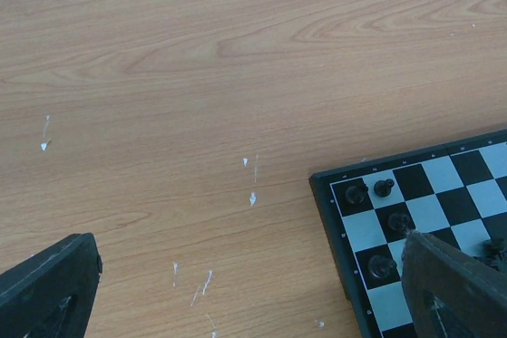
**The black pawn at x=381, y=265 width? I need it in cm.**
Maybe 2.0 centimeters.

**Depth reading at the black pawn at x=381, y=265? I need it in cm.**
Roughly 30.2 centimeters from the viewpoint.

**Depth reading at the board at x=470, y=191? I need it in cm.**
Its depth is about 33.6 centimeters.

